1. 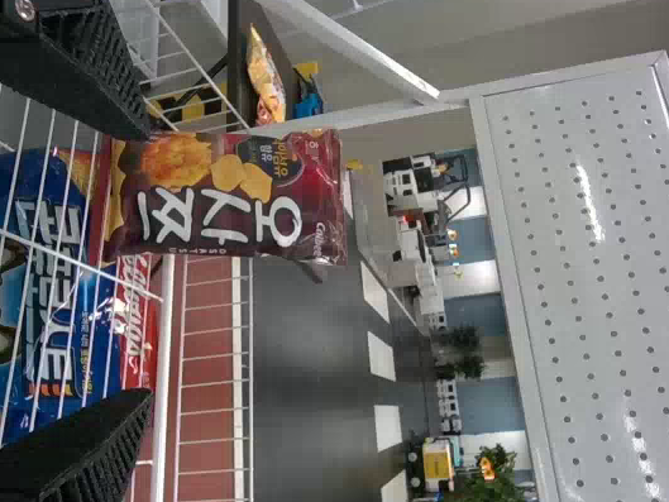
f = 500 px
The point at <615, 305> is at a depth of 414 mm.
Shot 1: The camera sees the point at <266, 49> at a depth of 1482 mm.
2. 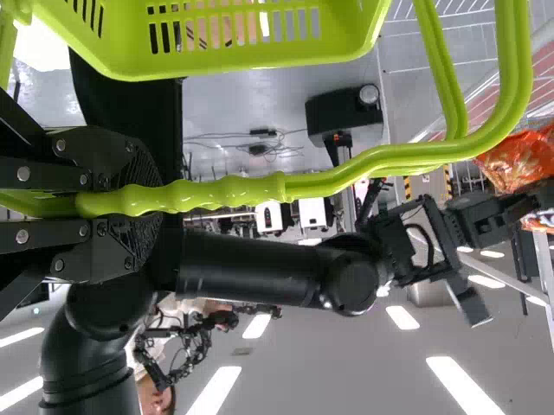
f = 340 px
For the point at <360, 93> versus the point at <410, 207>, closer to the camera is the point at <410, 207>.
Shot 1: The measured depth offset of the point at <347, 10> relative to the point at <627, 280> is 1536 mm.
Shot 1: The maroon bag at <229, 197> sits 477 mm from the camera.
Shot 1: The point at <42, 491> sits 103 mm from the camera.
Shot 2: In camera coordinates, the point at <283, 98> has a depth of 2658 mm.
